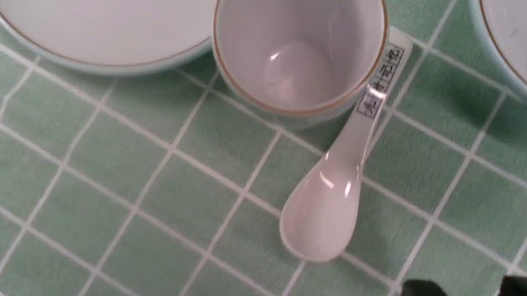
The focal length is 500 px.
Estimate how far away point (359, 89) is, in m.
0.200
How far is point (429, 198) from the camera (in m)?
0.267
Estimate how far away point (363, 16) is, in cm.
21.0
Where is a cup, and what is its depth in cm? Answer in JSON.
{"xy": [300, 26], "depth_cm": 25.8}
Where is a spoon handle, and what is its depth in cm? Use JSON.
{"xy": [351, 146], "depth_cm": 26.3}
